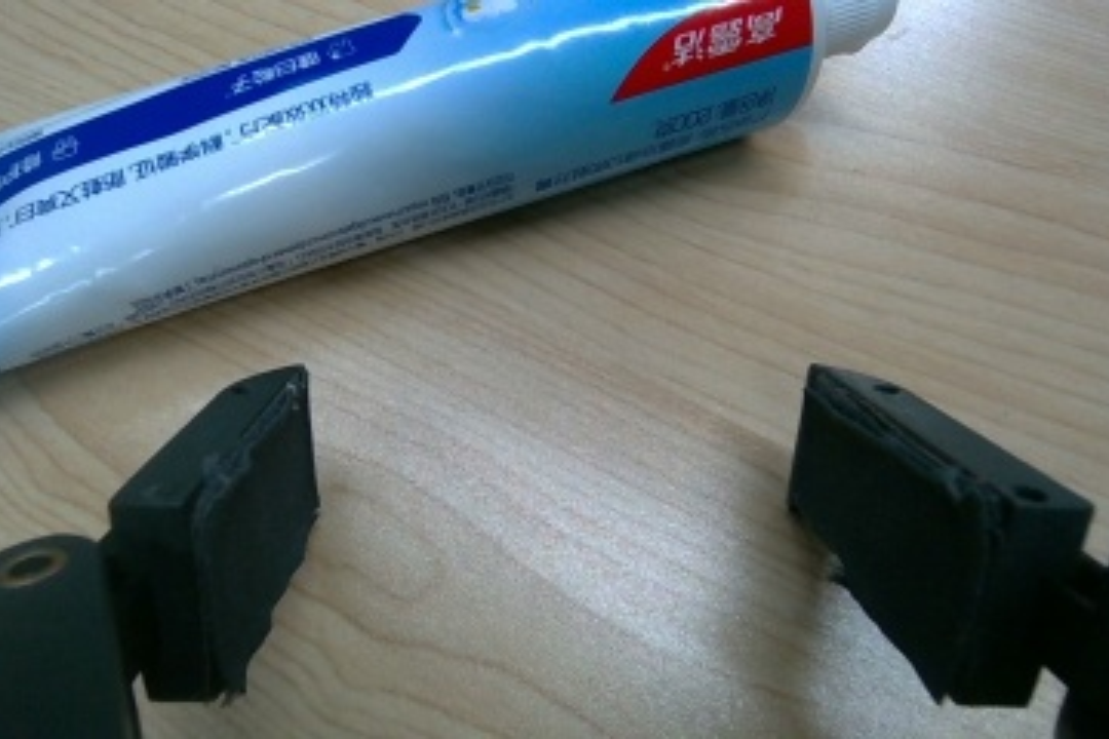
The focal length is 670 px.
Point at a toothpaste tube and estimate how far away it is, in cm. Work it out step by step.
Pixel: (35, 238)
Edge pixels: (314, 40), (381, 248)
Size in the image = √((381 - 314)² + (248 - 40)²) = 219 px
True size ≈ 3.6 cm
Distance = focal length · true size / size in the image = 670 · 3.6 / 219 = 11.0 cm
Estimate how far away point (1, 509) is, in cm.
10.7
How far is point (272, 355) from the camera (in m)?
0.12
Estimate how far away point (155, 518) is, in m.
0.06
